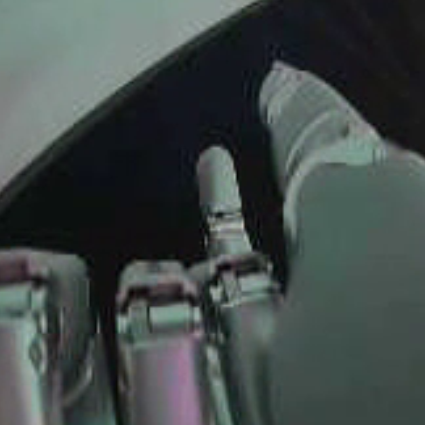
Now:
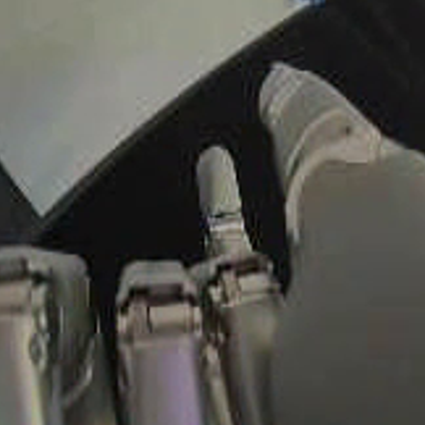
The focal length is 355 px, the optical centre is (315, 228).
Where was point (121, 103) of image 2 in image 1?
[72, 85]
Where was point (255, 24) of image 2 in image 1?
[213, 11]
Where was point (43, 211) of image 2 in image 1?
out of view
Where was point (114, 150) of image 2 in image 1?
[68, 133]
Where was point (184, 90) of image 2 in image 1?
[140, 75]
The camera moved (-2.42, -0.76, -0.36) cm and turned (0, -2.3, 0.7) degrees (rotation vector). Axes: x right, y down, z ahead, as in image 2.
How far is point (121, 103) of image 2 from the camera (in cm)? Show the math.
In image 1: (72, 85)
Lens distortion: too large to triangulate
Estimated depth ≈ 18.2 cm
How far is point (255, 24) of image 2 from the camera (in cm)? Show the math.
In image 1: (213, 11)
Lens distortion: too large to triangulate
Estimated depth ≈ 25.8 cm
